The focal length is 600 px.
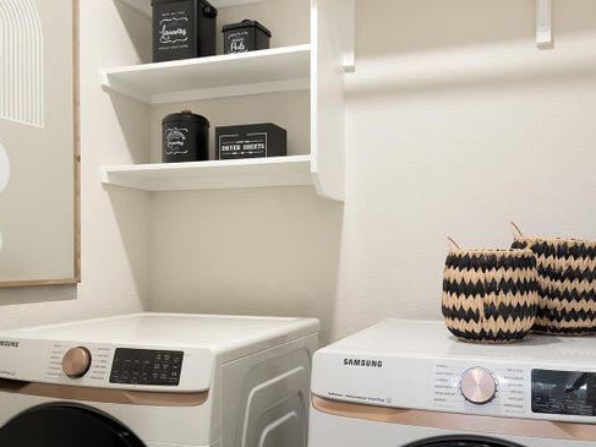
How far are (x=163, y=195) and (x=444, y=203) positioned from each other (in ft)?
3.29

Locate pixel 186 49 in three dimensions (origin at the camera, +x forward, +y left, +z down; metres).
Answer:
(1.88, 0.34, -0.52)

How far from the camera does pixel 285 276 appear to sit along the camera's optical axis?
6.49 ft

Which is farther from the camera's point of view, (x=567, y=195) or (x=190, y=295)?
(x=190, y=295)

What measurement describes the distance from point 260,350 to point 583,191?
3.28 feet

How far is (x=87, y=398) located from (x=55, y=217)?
0.65 metres

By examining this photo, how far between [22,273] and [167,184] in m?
0.64

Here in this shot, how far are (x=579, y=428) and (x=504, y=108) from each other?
105cm

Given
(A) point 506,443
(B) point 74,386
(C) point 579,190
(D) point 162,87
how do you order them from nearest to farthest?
(A) point 506,443 < (B) point 74,386 < (C) point 579,190 < (D) point 162,87

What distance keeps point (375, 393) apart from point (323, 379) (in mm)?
106

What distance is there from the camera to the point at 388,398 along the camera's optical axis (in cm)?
107

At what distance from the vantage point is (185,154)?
6.16ft

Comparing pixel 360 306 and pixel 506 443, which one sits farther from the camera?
pixel 360 306

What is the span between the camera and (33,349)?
133 cm

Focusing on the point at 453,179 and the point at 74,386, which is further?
the point at 453,179

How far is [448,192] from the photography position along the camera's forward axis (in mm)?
1795

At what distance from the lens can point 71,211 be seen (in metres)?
1.79

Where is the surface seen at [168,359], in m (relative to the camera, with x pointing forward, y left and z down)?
(1.22, 0.27, 0.28)

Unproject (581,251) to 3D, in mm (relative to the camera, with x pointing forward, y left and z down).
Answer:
(1353, -648, 66)

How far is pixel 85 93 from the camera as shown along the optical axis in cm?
188

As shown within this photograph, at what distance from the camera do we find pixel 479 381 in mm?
1027

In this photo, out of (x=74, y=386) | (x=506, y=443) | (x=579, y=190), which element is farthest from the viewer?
(x=579, y=190)

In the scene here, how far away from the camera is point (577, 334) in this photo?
139 centimetres
